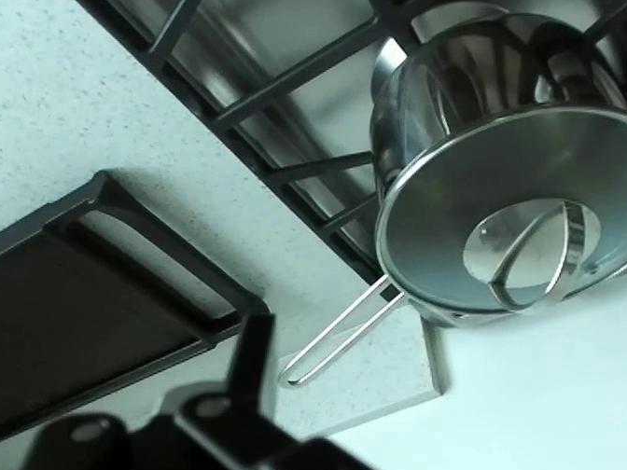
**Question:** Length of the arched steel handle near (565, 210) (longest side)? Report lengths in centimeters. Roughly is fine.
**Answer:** Physically, the arched steel handle near (565, 210) is about 7 cm in length.

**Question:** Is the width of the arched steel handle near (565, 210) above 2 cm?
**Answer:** yes

